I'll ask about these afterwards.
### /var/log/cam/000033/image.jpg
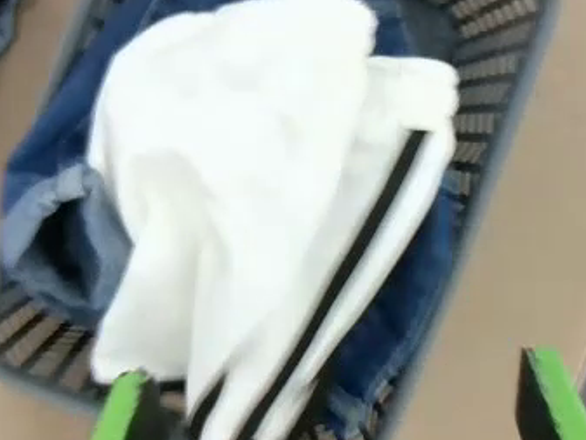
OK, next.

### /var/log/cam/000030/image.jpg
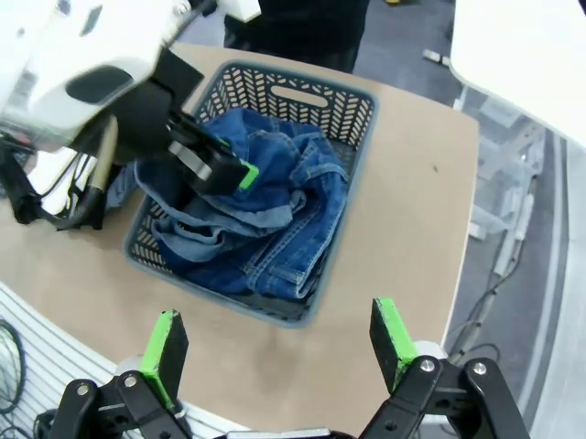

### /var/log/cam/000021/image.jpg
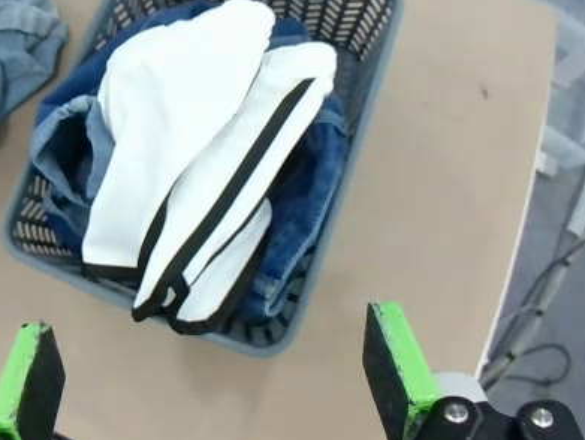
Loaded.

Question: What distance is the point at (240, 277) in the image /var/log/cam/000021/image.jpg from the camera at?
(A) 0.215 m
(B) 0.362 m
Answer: B

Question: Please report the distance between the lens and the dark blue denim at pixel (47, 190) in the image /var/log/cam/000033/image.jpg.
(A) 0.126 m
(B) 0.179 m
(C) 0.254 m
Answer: C

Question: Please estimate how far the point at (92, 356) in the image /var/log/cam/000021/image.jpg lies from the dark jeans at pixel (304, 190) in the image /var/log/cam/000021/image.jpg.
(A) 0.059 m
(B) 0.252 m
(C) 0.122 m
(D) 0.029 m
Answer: B

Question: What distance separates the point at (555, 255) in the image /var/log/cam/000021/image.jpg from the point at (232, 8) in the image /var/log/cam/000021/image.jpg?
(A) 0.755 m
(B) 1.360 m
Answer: B

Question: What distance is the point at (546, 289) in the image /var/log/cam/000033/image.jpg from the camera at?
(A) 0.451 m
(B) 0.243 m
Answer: A

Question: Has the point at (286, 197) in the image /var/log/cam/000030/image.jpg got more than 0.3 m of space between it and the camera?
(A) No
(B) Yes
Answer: B

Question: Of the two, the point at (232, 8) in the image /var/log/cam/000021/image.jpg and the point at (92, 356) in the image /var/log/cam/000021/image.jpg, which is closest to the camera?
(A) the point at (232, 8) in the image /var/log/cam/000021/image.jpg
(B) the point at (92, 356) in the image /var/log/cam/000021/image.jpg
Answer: A

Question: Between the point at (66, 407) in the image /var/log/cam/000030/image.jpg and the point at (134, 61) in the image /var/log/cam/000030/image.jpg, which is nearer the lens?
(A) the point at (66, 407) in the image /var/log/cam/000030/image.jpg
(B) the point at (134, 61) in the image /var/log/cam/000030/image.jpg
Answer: A

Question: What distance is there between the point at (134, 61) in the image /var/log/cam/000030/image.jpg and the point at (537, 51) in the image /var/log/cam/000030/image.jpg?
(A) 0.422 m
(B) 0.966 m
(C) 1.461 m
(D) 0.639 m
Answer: B

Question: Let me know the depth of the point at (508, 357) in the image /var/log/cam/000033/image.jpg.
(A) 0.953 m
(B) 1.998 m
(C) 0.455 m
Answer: C

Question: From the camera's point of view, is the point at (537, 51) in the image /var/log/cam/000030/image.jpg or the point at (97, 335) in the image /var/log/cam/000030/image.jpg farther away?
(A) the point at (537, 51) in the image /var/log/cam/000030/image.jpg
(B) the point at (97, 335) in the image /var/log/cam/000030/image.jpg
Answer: A

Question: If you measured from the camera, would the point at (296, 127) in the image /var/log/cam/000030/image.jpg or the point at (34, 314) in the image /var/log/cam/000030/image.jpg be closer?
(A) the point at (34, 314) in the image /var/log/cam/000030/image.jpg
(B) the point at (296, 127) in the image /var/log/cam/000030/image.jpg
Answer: B

